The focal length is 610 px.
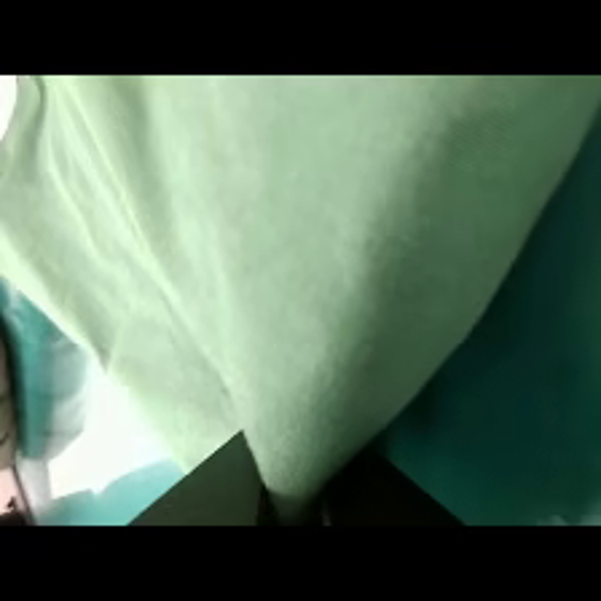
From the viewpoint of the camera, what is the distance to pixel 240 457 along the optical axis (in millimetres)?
133

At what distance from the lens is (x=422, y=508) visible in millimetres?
107

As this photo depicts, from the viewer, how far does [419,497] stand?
111 mm

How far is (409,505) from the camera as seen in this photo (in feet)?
0.355

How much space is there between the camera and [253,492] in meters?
0.120

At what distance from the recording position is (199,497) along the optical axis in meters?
0.113

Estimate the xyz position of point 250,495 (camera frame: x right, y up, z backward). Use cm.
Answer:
(-0.2, -3.1, -11.9)

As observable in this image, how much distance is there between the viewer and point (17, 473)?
2.030ft

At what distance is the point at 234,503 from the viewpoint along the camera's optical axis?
4.44 inches

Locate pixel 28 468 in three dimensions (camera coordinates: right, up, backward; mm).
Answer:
(-220, -127, -582)

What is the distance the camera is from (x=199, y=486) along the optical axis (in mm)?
117
